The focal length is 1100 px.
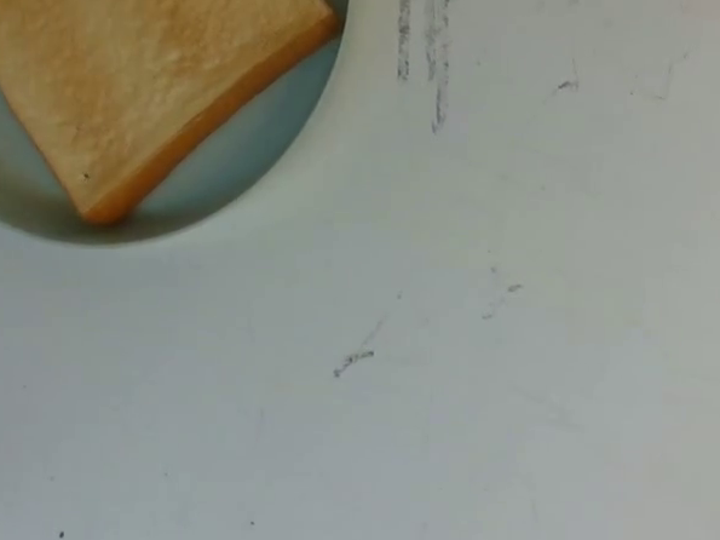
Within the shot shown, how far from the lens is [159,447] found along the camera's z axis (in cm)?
41.3

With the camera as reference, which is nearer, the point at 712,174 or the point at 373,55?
the point at 712,174

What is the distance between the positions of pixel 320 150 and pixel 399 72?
0.040 meters

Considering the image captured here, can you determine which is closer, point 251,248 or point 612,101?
point 612,101

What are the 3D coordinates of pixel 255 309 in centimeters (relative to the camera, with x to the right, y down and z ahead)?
(-3.7, 1.4, 40.4)

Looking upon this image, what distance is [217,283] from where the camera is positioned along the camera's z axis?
410mm

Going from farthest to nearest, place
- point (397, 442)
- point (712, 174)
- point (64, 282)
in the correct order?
point (64, 282), point (397, 442), point (712, 174)

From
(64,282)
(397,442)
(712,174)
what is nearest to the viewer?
(712,174)

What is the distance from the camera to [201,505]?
0.406 metres

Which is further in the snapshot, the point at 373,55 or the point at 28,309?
the point at 28,309

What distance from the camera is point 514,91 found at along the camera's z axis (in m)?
0.377

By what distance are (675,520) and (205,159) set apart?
8.20 inches

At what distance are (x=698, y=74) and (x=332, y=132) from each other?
0.130 meters

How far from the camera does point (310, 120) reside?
38.6 centimetres

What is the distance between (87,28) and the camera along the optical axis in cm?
39.4

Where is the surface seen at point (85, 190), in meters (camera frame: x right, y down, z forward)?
(-0.096, -0.028, 0.404)

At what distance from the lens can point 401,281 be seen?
387 millimetres

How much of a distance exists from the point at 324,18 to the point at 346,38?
12mm

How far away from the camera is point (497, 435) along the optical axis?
0.371 meters

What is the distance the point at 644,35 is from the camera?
36.3 cm

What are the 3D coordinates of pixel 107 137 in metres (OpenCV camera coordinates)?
(-0.086, -0.046, 0.394)

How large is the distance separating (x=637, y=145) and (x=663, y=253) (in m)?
0.037

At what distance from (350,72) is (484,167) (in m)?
0.061
